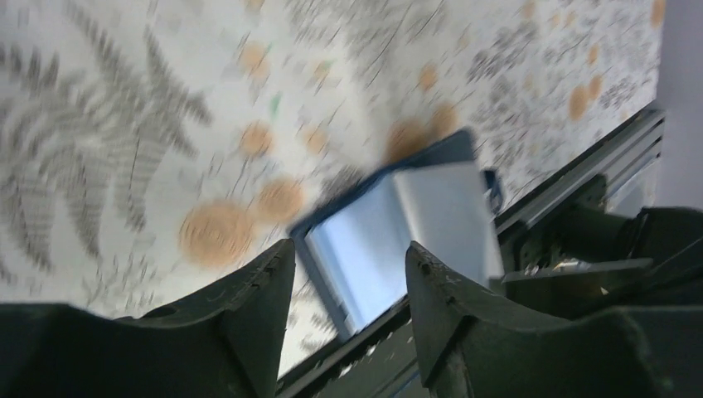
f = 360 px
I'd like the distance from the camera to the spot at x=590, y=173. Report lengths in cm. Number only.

44.8

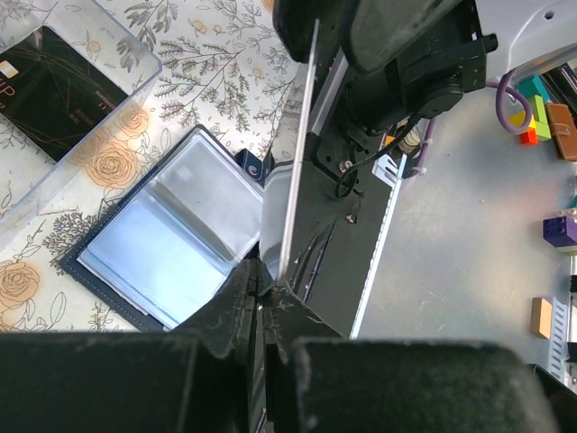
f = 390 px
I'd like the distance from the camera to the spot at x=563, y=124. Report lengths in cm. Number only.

70.1

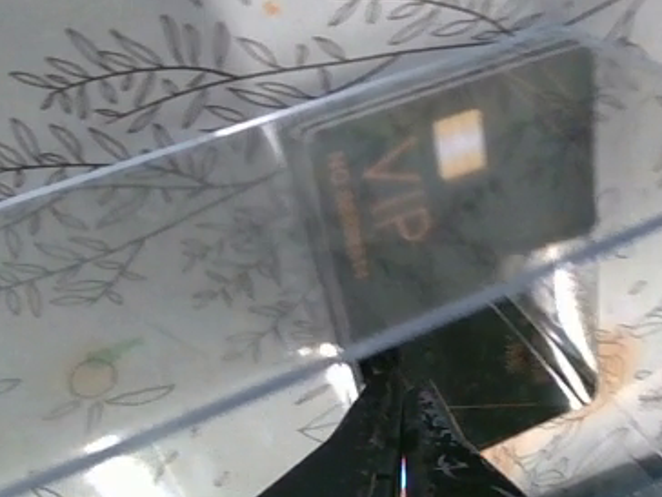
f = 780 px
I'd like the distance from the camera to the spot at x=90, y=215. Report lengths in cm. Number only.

12.9

